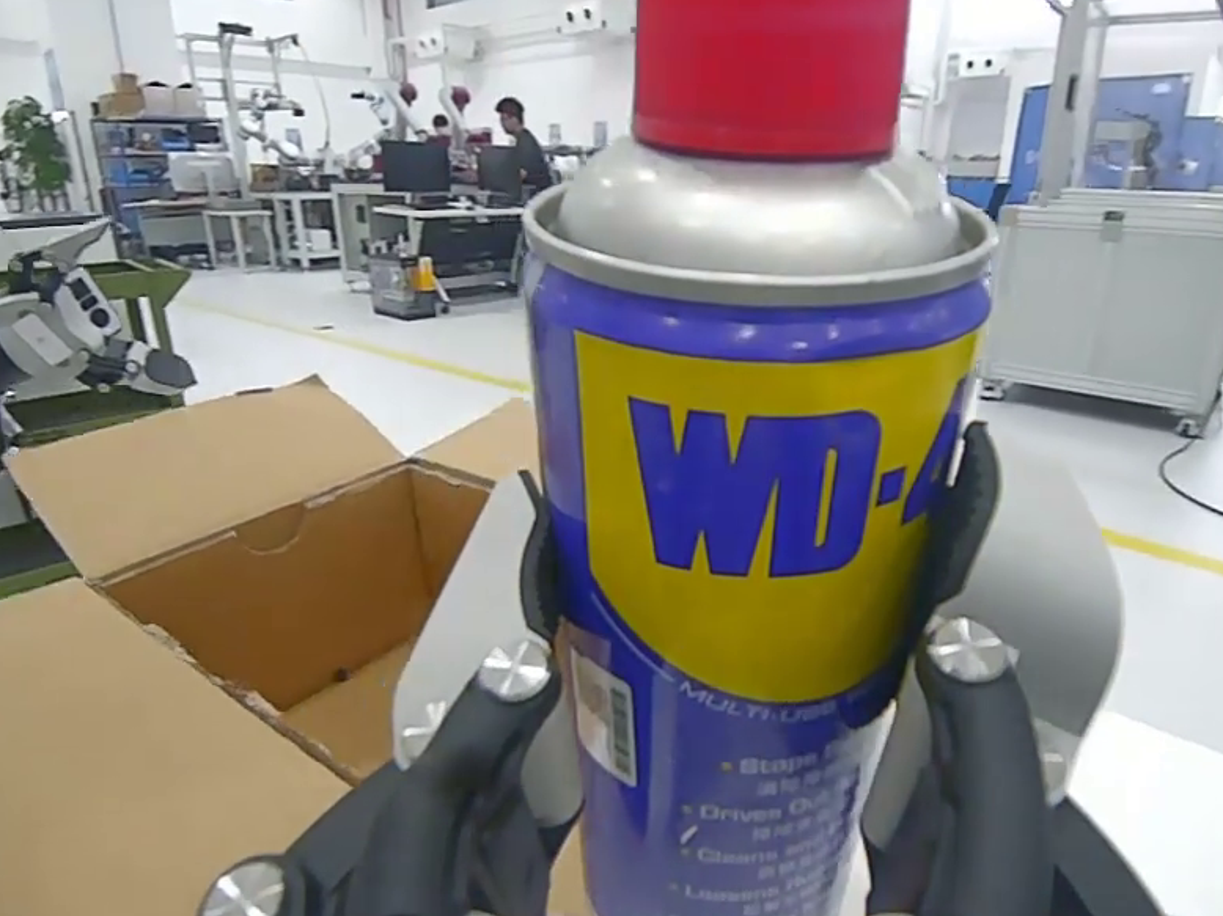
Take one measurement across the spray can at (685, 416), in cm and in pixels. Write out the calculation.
Actual span ≈ 5.3 cm
Opposite edges: (538, 406), (958, 436)
Span in the image = sqrt((958 - 538)^2 + (436 - 406)^2) = 421 px
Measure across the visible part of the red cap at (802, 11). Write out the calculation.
Actual span ≈ 2.9 cm
Opposite edges: (639, 7), (907, 15)
Span in the image = sqrt((907 - 639)^2 + (15 - 7)^2) = 268 px
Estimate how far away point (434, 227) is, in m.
4.83
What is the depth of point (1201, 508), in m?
2.47
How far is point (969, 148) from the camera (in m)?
5.81
